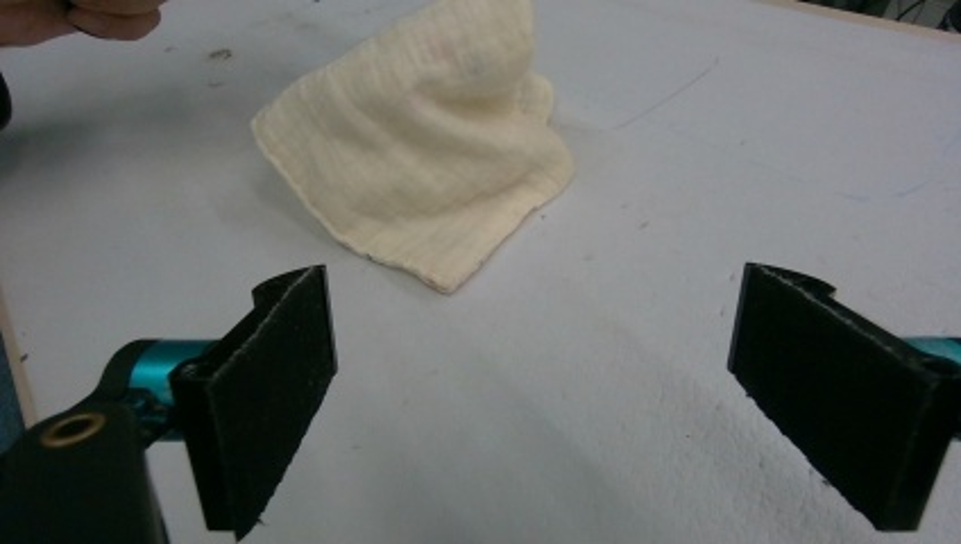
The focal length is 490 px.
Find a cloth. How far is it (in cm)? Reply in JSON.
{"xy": [431, 159], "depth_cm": 22.1}
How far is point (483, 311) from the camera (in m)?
0.19
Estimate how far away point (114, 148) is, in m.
0.30
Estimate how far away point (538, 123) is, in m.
0.25
